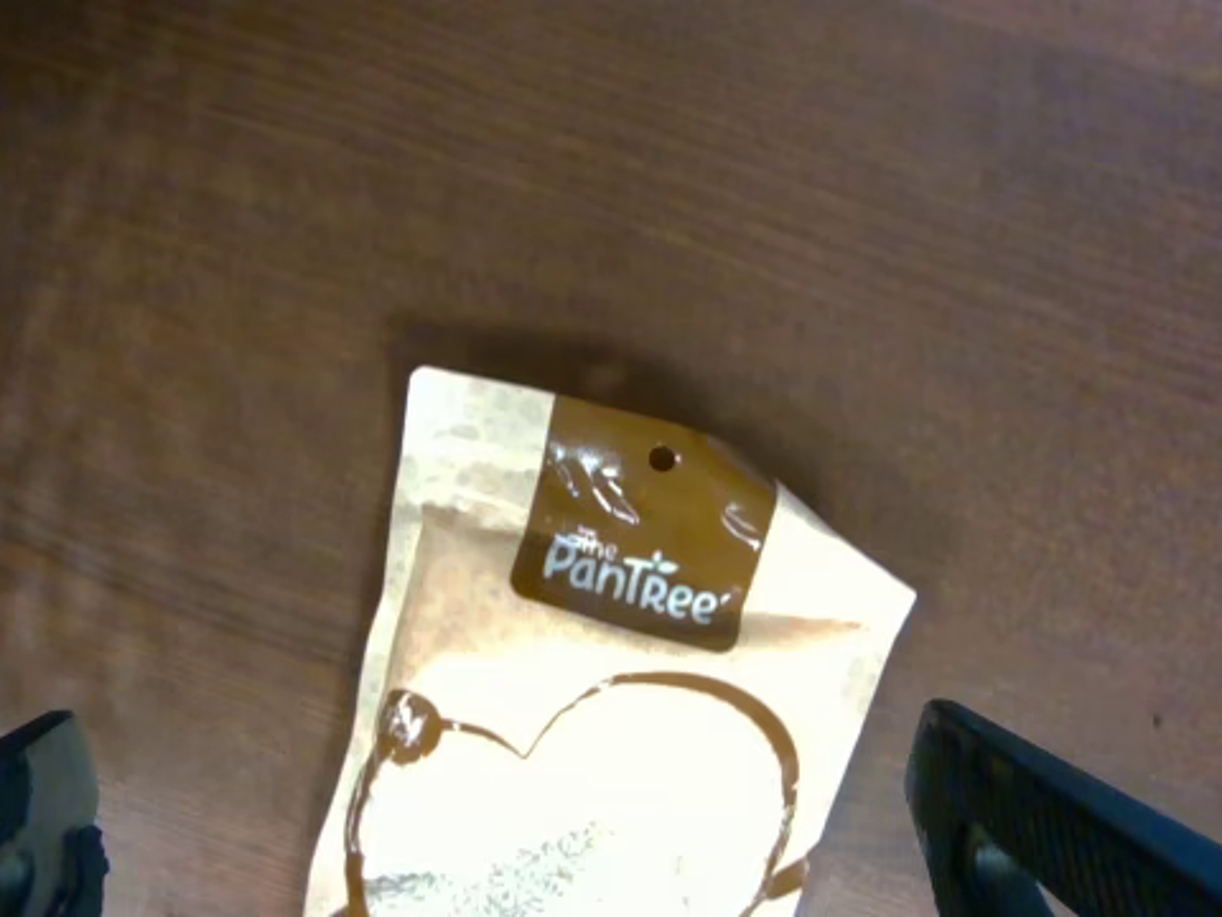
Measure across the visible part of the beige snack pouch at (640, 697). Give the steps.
True size ≈ 15.0 cm
Endpoints: (370, 642), (854, 741)
Size in the image = sqrt((854 - 370)^2 + (741 - 642)^2) = 494 px
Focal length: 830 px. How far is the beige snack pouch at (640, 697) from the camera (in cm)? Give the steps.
Distance = focal length * true size / size in the image = 830 * 15.0 / 494 = 25.2 cm
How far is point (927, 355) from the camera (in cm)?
27.3
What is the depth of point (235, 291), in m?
0.278
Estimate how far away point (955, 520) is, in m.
0.270
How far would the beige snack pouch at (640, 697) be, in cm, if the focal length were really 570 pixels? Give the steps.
Distance = focal length * true size / size in the image = 570 * 15.0 / 494 = 17.3 cm
